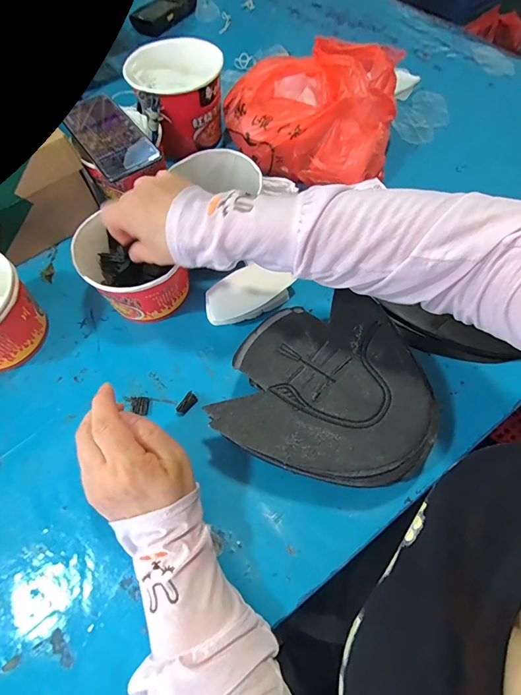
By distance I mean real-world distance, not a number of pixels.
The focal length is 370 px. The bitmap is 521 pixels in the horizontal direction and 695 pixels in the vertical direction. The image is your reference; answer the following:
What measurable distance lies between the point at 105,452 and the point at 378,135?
498 mm

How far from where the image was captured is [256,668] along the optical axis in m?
0.26

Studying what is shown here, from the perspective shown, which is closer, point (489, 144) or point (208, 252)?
point (208, 252)

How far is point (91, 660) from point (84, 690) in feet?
0.06

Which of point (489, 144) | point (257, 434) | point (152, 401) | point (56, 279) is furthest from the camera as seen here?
point (489, 144)

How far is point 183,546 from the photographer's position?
284 mm

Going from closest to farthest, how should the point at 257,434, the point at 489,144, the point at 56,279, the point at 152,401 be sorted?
the point at 257,434
the point at 152,401
the point at 56,279
the point at 489,144

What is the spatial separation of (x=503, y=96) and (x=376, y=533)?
0.70m

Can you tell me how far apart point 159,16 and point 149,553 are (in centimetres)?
95.7

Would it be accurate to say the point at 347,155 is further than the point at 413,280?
Yes

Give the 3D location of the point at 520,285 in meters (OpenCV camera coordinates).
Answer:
(0.158, -0.038, 0.227)

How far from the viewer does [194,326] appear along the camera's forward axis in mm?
439

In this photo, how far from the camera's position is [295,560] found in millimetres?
325

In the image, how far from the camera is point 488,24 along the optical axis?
177.8cm

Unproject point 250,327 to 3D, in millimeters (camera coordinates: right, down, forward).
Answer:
(-12, -23, 431)

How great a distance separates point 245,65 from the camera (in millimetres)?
676

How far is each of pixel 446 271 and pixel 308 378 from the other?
0.14 metres

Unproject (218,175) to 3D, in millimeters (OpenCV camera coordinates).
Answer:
(-53, -220, 477)

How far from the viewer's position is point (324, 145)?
0.48m

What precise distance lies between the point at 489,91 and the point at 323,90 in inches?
14.51

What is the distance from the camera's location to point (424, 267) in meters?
0.26

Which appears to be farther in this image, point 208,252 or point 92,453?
point 208,252

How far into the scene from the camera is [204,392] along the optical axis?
40.1cm
